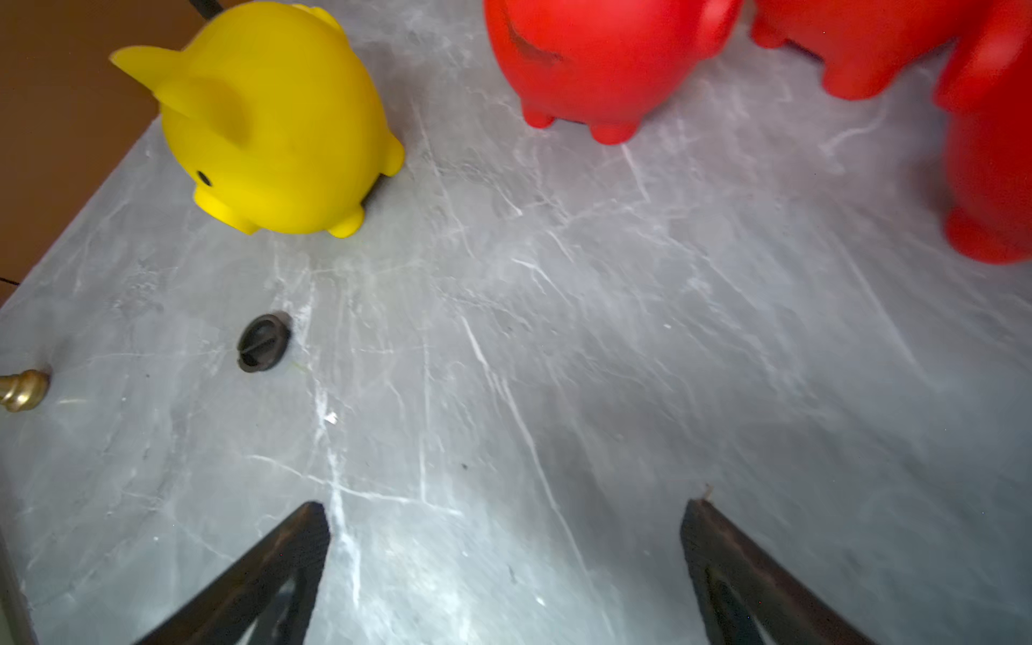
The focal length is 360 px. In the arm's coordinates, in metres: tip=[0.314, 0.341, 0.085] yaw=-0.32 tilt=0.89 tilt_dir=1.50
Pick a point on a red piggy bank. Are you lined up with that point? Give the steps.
Red piggy bank: at (593, 59)
Going straight down, the gripper lands at: (553, 502)
Error right in the picture ≈ 0.035 m
Error up in the picture ≈ 0.162 m
Picture right, in the arm's axes = (cos(yaw), sin(yaw)) = (cos(-0.32), sin(-0.32)) = (0.949, -0.315)
Picture up, in the arm's axes = (-sin(yaw), cos(yaw)) = (0.315, 0.949)
Move = error right · picture right + error up · picture up = 0.035 · (0.949, -0.315) + 0.162 · (0.315, 0.949) = (0.084, 0.143) m
Goal = tip + move = (0.314, 0.341) + (0.084, 0.143) = (0.398, 0.484) m
Distance to move = √(0.084² + 0.143²) = 0.166 m
Lined up (within 0.02 m)? 0.166 ≥ 0.02, so no
